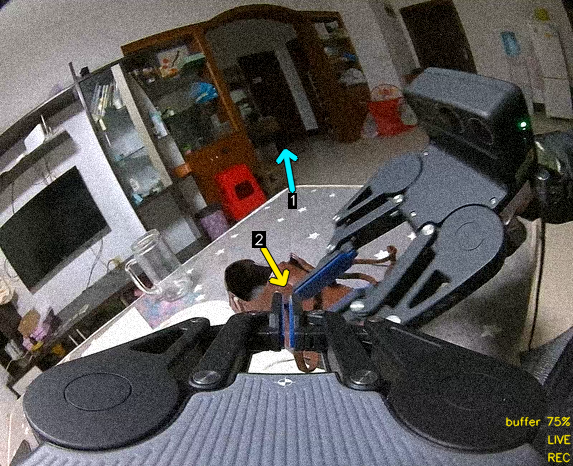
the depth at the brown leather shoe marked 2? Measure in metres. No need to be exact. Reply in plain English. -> About 0.3 meters from the camera.
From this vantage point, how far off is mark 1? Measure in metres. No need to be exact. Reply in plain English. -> That's 4.8 meters.
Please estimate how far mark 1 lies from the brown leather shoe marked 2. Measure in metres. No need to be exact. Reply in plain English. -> It comes to 4.8 meters.
